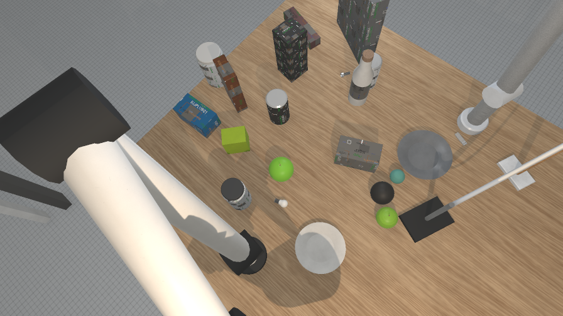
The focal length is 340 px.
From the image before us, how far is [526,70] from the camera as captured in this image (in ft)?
2.547

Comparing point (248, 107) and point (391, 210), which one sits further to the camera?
point (248, 107)

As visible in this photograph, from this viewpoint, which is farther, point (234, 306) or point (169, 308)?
point (234, 306)

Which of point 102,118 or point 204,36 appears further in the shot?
point 204,36

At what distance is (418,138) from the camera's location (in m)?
1.050

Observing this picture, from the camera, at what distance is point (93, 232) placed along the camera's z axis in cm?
201.7

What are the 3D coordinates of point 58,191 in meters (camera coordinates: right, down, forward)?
(-1.392, 0.209, 2.126)

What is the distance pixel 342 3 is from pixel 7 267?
7.534ft

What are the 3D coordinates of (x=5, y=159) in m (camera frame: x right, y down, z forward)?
(-1.808, 0.010, 2.235)

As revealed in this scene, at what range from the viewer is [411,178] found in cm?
101.9

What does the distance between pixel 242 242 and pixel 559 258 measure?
2.779ft

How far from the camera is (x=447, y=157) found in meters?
1.018

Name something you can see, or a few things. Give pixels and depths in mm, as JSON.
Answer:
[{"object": "plate", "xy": [425, 154], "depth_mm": 1037}, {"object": "ball", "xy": [397, 176], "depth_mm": 982}, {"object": "jar", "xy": [207, 63], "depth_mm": 1052}, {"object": "box", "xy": [291, 48], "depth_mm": 1005}]

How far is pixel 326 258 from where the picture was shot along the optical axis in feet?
3.133

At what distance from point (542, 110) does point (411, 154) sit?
1.587m

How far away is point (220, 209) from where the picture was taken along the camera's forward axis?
103.1 centimetres

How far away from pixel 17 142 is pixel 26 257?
2.202 meters

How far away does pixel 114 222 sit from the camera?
0.337 m
